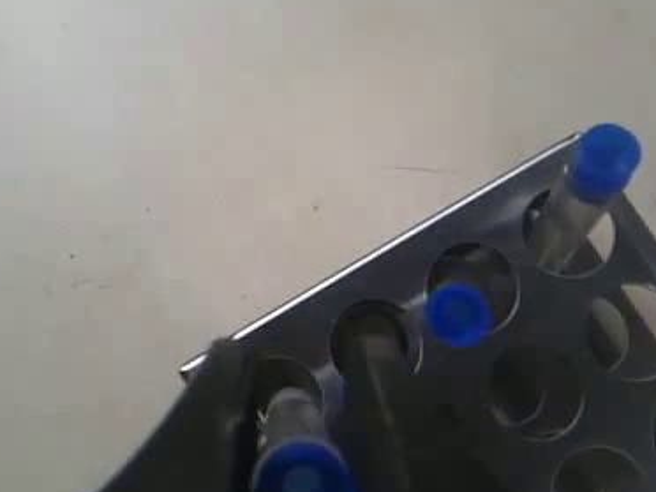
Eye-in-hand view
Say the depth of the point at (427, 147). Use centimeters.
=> Roughly 29.3 centimeters.
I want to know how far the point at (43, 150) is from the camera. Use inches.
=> Roughly 11.7 inches.
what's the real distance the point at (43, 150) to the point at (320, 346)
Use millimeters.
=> Roughly 148 millimeters.
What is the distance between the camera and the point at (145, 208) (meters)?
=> Roughly 0.294 meters.
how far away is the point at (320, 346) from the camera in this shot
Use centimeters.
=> Roughly 20.2 centimeters.
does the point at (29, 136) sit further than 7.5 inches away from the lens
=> Yes.
